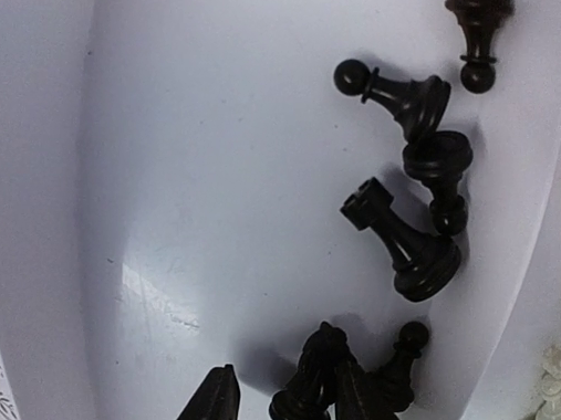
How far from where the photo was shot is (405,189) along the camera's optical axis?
0.282 feet

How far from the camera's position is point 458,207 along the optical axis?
8.1 cm

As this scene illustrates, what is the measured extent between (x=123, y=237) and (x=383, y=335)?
2.90 inches

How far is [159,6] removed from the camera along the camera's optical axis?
0.251 ft

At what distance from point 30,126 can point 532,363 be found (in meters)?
0.157

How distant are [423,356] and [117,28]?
116 millimetres

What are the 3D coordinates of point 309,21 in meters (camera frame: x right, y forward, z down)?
(0.006, 0.077, -0.042)

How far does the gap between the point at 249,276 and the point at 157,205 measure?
0.029 meters

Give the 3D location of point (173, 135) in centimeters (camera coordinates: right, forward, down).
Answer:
(-2.5, 8.4, -1.7)

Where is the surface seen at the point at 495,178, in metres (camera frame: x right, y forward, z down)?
(0.048, 0.074, -0.006)

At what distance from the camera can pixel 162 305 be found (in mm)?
96

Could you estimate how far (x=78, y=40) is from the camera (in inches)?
2.93

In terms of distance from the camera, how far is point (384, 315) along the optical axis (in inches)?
3.74

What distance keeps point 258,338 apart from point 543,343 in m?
0.093

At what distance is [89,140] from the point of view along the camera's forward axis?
86mm

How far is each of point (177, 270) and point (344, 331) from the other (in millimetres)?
47

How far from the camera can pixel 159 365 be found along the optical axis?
0.102 metres

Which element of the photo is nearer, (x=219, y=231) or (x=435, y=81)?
(x=435, y=81)

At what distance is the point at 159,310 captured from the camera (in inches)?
3.81

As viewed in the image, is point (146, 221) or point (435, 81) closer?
point (435, 81)

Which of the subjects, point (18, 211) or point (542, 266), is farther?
point (542, 266)
